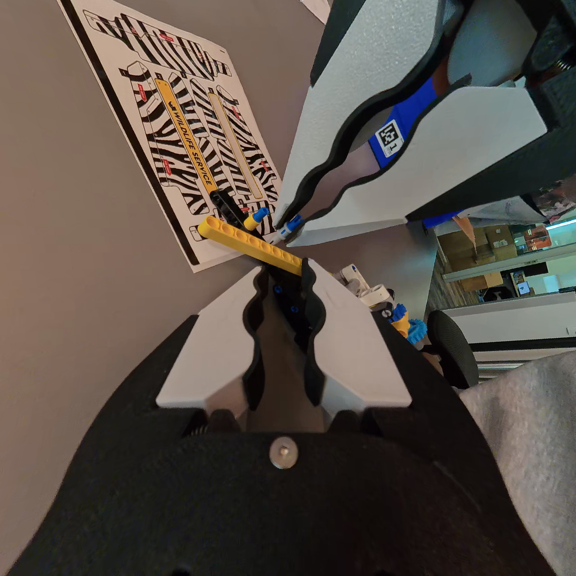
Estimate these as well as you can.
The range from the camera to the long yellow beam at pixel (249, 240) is 128 mm.
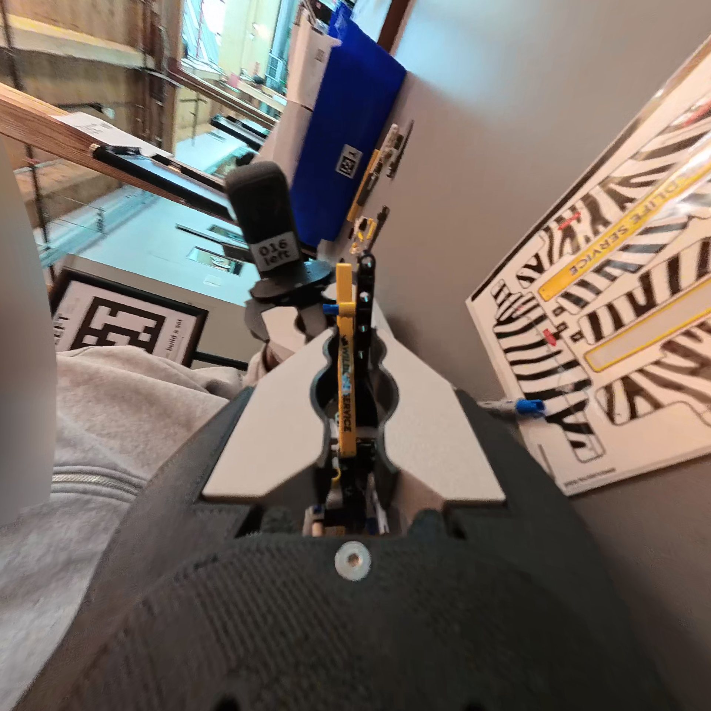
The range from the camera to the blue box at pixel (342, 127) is 455 mm.
